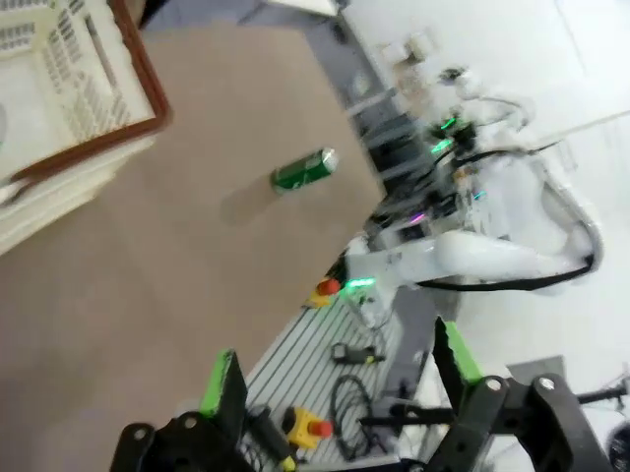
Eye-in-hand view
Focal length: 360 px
proximity winner the spot at (403, 31) vs the spot at (453, 260):
spot at (453, 260)
proximity winner the spot at (33, 104) vs the spot at (370, 194):
spot at (33, 104)
proximity winner the spot at (144, 328) vs the spot at (462, 55):
spot at (144, 328)
depth to the spot at (162, 202) (cm):
48
distance between the spot at (453, 260) and the spot at (403, 31) (cm):
411
